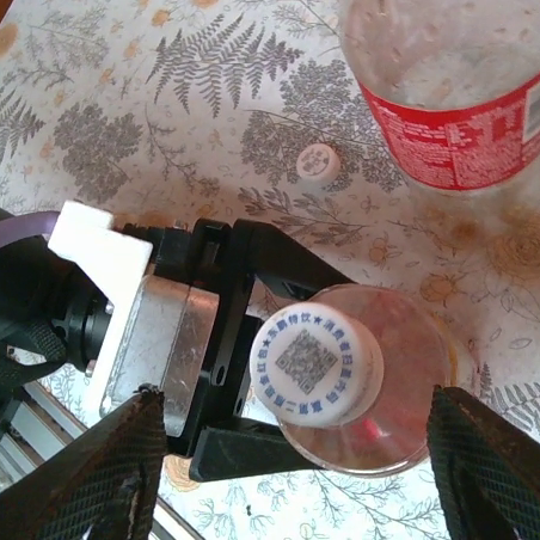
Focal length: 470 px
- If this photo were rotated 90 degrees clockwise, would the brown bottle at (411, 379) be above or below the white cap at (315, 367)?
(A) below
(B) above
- A
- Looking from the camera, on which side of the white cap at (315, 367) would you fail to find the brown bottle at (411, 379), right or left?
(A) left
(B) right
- A
